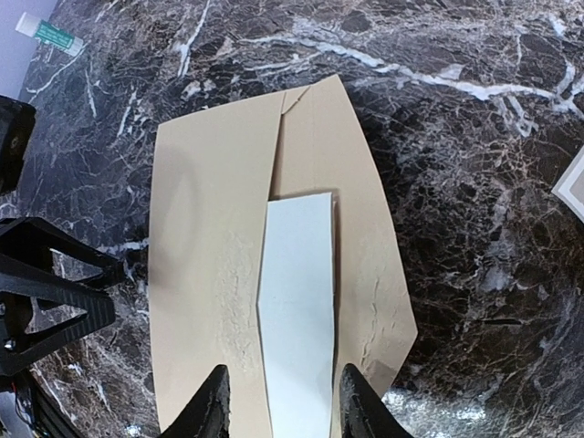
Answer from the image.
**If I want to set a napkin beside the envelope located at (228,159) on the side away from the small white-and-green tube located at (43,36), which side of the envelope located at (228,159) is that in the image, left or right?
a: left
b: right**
b

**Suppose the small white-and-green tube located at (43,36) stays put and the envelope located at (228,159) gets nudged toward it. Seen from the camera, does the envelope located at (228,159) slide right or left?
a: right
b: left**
b

